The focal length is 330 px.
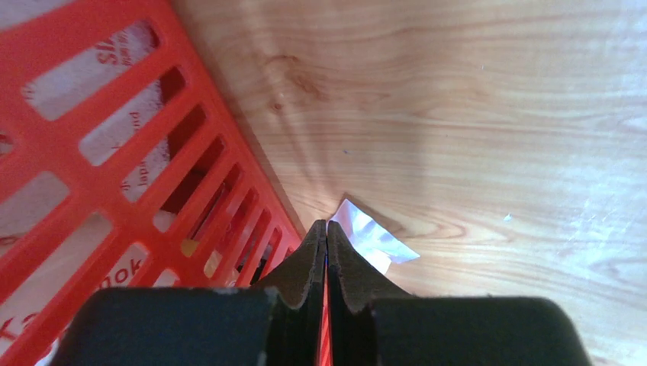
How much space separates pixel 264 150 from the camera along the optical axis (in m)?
0.158

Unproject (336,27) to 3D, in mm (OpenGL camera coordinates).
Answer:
(2, 47, -98)

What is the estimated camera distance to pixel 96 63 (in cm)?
8.3

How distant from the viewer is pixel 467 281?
0.573 ft

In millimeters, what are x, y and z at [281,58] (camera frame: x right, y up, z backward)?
(-17, 44, -114)

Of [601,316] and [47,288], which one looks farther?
[601,316]

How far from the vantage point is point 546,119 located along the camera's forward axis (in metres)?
0.094

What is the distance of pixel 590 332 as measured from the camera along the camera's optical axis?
165mm

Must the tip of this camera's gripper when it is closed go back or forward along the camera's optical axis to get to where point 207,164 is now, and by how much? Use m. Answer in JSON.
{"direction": "back", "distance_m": 0.024}

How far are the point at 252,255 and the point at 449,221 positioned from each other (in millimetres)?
89

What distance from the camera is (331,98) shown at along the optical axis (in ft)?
0.391

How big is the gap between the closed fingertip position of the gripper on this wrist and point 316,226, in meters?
0.021

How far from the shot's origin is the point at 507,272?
155 millimetres

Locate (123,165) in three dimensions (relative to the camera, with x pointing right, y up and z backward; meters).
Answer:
(-0.056, 0.006, -0.088)

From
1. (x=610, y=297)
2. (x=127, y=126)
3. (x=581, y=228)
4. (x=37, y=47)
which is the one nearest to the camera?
(x=37, y=47)

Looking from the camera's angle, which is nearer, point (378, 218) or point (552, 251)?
point (552, 251)

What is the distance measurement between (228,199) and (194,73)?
4.9 centimetres

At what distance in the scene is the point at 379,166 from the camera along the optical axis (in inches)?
5.35

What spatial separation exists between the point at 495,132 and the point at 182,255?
10.9 centimetres

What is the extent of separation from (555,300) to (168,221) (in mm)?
173

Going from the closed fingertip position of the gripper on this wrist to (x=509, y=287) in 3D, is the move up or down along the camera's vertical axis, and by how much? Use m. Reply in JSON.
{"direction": "down", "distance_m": 0.033}

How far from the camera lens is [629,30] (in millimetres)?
72

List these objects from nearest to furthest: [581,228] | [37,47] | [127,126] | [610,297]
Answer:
[37,47] < [127,126] < [581,228] < [610,297]

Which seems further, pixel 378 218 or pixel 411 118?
pixel 378 218

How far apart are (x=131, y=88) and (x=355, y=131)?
0.074 m

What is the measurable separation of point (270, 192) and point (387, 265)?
3.14 inches

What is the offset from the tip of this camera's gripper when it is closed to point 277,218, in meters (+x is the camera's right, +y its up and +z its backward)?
(-0.025, 0.001, -0.019)
